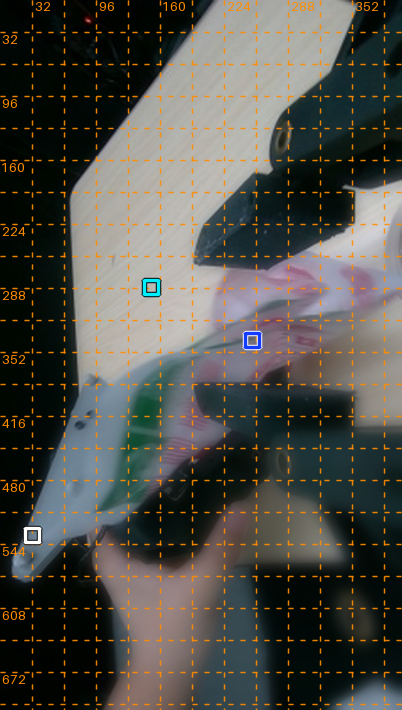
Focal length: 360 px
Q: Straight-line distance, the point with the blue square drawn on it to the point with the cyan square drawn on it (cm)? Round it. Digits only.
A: 28
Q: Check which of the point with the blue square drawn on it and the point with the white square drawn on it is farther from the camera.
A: point with the blue square drawn on it
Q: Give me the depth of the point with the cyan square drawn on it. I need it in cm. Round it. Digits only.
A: 43
